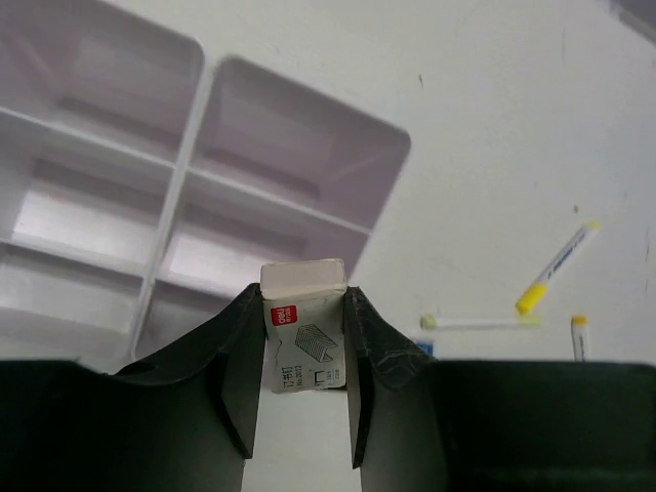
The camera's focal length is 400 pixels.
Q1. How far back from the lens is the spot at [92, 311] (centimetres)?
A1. 26.1 centimetres

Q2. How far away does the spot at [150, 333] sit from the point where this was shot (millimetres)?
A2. 273 millimetres

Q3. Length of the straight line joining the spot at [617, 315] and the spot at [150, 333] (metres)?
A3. 0.446 metres

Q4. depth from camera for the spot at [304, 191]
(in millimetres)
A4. 297 millimetres

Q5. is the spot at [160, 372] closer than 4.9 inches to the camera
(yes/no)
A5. yes

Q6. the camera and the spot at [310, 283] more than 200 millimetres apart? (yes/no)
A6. no

